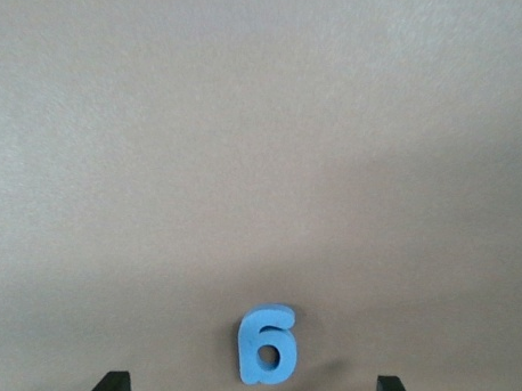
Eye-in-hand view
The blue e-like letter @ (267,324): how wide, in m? 0.023 m, roughly.
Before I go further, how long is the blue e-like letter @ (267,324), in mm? Probably 33 mm.
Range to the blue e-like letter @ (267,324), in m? Its depth is about 0.176 m.
